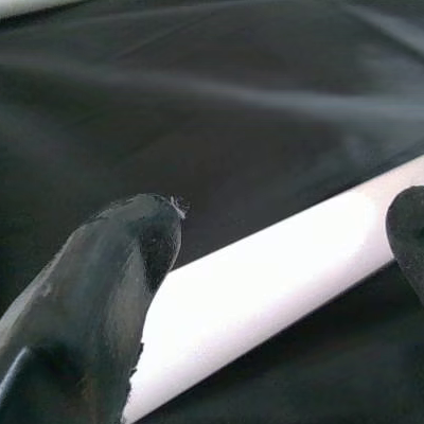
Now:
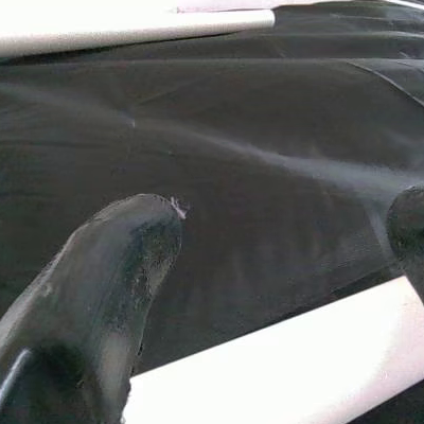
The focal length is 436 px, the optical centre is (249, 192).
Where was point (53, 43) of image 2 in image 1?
[18, 6]
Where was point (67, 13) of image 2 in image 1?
out of view
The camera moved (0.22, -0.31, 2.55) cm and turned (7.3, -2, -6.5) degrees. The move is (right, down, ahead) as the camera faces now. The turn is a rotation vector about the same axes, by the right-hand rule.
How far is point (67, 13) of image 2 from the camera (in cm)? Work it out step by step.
Same point in image 1: out of view, so can't triangulate
Estimated depth ≈ 55.4 cm
